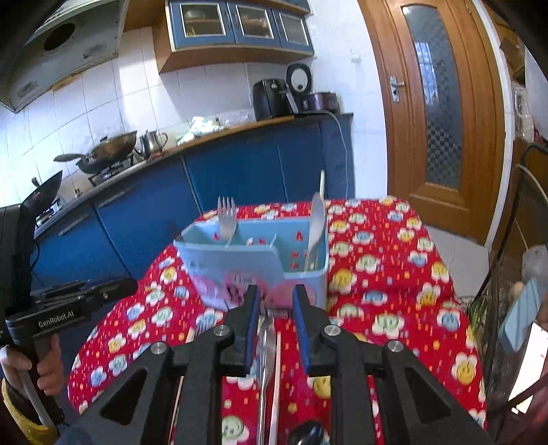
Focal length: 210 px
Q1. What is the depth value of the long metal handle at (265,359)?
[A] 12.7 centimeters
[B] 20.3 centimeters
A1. [B]

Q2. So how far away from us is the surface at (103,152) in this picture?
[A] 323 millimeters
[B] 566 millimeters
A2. [B]

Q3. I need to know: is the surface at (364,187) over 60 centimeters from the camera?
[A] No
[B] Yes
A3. [B]

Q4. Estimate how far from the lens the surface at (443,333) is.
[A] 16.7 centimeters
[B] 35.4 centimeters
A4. [A]

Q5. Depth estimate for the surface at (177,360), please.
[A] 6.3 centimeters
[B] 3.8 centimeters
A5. [A]

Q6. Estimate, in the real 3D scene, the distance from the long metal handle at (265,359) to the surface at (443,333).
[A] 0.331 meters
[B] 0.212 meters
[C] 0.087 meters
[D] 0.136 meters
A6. [B]

